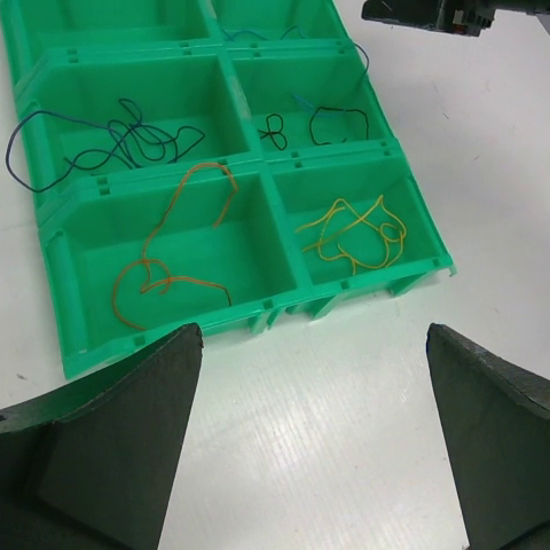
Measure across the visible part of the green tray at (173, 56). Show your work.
True size ≈ 30.7 cm
Edge pixels: (57, 184), (386, 122)
Size in the image = √((386 - 57)² + (184 - 122)²) = 335 px
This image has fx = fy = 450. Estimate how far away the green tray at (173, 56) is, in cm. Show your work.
Depth = focal length × true size / size in the image = 450 × 30.7 / 335 = 41.2 cm
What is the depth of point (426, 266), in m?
0.396
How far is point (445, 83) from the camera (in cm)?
59.1
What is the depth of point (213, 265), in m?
0.402
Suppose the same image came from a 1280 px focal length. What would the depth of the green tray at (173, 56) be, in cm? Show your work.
Depth = focal length × true size / size in the image = 1280 × 30.7 / 335 = 117.3 cm
